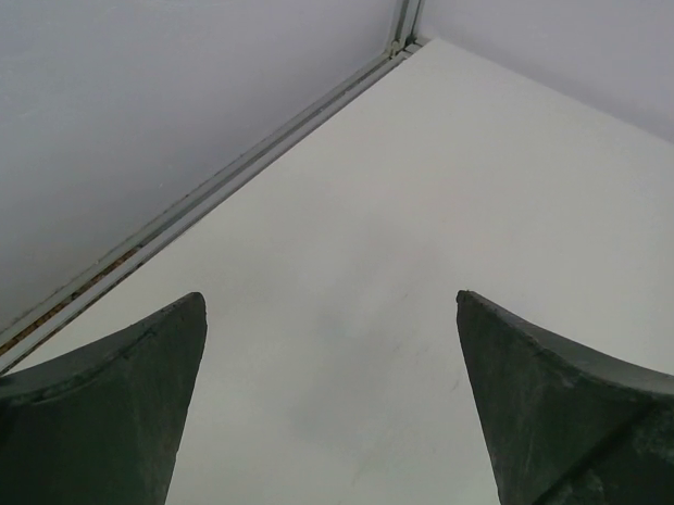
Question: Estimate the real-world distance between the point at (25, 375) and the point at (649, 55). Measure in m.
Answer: 0.628 m

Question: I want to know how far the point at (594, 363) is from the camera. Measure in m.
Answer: 0.084 m

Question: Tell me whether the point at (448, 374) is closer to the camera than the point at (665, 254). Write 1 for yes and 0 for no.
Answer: 1

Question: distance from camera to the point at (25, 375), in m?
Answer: 0.081 m

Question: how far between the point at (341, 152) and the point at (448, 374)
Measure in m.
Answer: 0.242 m

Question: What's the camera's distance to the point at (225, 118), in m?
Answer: 0.416 m

